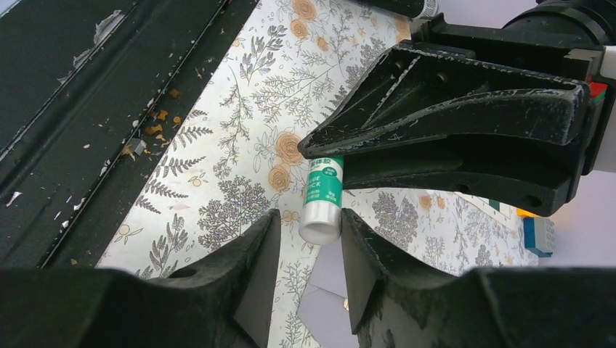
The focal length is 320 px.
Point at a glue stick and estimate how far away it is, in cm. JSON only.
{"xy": [319, 226], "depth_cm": 14.4}
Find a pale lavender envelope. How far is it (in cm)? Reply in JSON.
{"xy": [322, 312], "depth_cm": 33.7}
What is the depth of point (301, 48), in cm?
41.8
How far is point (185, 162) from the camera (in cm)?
30.0
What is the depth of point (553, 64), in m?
0.13
